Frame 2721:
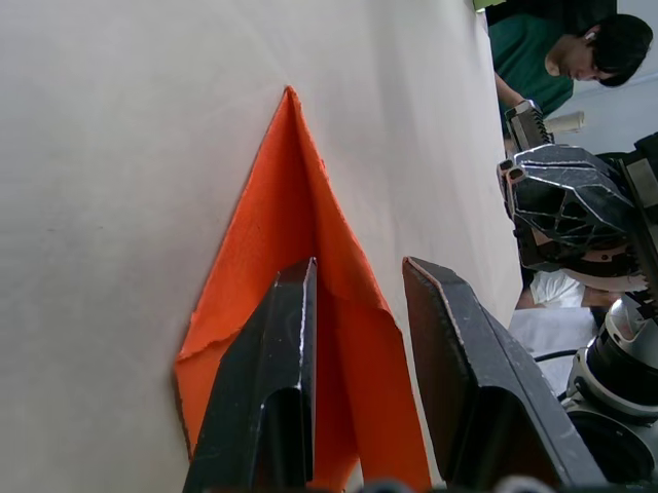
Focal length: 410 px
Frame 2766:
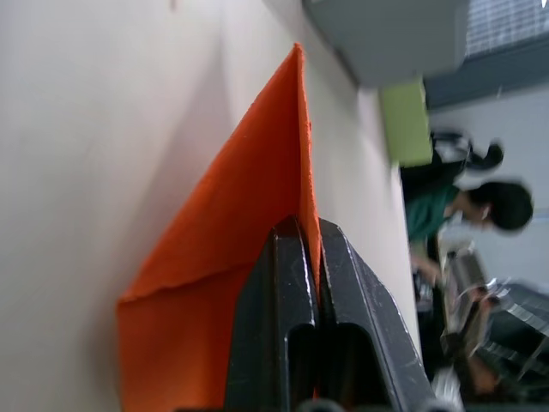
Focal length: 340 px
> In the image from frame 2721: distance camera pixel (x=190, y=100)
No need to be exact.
~109 mm
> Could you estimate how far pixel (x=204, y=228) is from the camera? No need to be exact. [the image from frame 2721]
~107 mm
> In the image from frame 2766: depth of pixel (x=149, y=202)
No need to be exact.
~94 mm
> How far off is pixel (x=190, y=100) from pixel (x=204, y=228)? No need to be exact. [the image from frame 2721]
~35 mm
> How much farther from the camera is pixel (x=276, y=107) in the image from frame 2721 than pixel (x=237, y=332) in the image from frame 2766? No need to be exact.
81 mm
